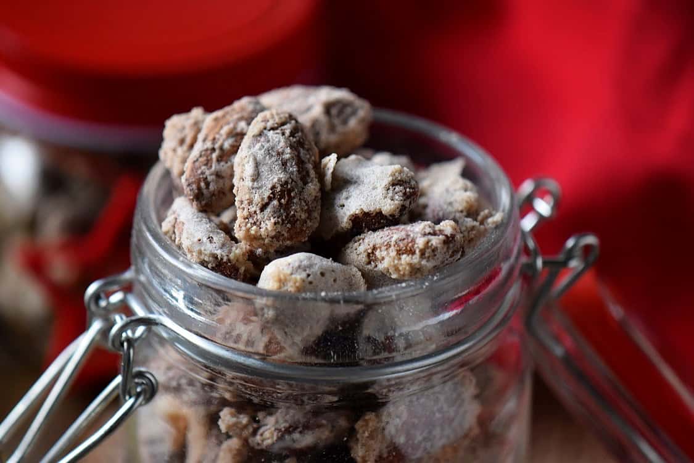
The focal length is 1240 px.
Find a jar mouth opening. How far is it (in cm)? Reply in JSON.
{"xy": [401, 289], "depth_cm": 22.3}
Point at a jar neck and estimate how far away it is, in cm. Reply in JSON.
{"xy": [339, 317], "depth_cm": 22.2}
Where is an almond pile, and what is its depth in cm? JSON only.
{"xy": [311, 196], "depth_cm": 22.9}
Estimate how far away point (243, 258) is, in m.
0.229
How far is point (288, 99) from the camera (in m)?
0.256
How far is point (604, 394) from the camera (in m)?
0.302
